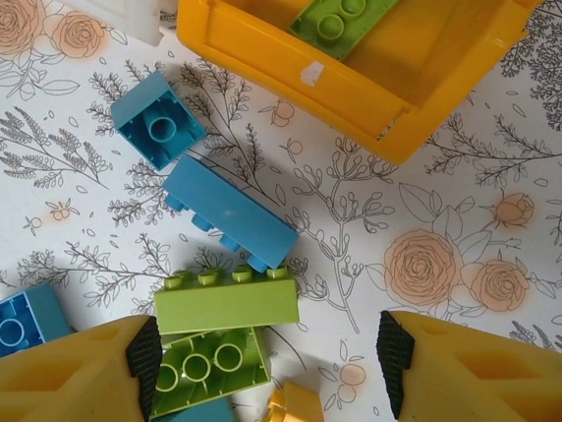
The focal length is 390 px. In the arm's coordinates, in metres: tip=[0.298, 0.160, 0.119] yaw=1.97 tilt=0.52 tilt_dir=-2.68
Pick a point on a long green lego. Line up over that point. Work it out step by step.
Long green lego: at (245, 298)
Going straight down, the gripper lands at: (273, 280)
Error right in the image: about -0.013 m
Error up in the image: about -0.008 m
Image right, in the arm's axes = (cos(yaw), sin(yaw)) = (cos(1.97), sin(1.97)) = (-0.389, 0.921)
Image up, in the arm's axes = (-sin(yaw), cos(yaw)) = (-0.921, -0.389)
Move = error right * image right + error up * image up = -0.013 * (-0.389, 0.921) + (-0.008) * (-0.921, -0.389) = (0.012, -0.009) m
Target = tip + move = (0.298, 0.160) + (0.012, -0.009) = (0.310, 0.151) m
Length of the move = sqrt(0.012^2 + (-0.009)^2) = 0.015 m
Lined up before the move (within 0.02 m)? 0.015 < 0.02, so yes
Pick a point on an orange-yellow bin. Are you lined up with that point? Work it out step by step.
Orange-yellow bin: at (386, 92)
Going straight down, the gripper lands at: (273, 280)
Error right in the image: about 0.048 m
Error up in the image: about 0.077 m
Image right, in the arm's axes = (cos(yaw), sin(yaw)) = (cos(1.97), sin(1.97)) = (-0.389, 0.921)
Image up, in the arm's axes = (-sin(yaw), cos(yaw)) = (-0.921, -0.389)
Move = error right * image right + error up * image up = 0.048 * (-0.389, 0.921) + 0.077 * (-0.921, -0.389) = (-0.090, 0.014) m
Target = tip + move = (0.298, 0.160) + (-0.090, 0.014) = (0.208, 0.174) m
Length of the move = sqrt((-0.090)^2 + 0.014^2) = 0.091 m
Lined up (within 0.02 m)? 0.091 >= 0.02, so no
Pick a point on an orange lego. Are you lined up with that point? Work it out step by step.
Orange lego: at (293, 402)
Going straight down, the gripper lands at: (273, 280)
Error right in the image: about 0.008 m
Error up in the image: about -0.059 m
Image right, in the arm's axes = (cos(yaw), sin(yaw)) = (cos(1.97), sin(1.97)) = (-0.389, 0.921)
Image up, in the arm's axes = (-sin(yaw), cos(yaw)) = (-0.921, -0.389)
Move = error right * image right + error up * image up = 0.008 * (-0.389, 0.921) + (-0.059) * (-0.921, -0.389) = (0.051, 0.030) m
Target = tip + move = (0.298, 0.160) + (0.051, 0.030) = (0.349, 0.190) m
Length of the move = sqrt(0.051^2 + 0.030^2) = 0.059 m
Lined up (within 0.02 m)? 0.059 >= 0.02, so no
